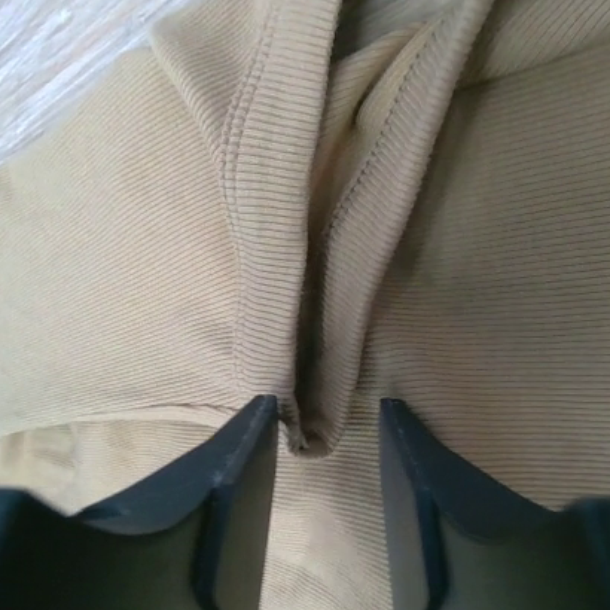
Operator: Checking: how far is the tan cloth at (579, 292) from my camera right now? (Unit: metres)
Robot: 0.124 metres
Operator: What's the lateral misalignment of the tan cloth at (579, 292) relative to the jaws? (Unit: metres)
Robot: 0.055 metres right
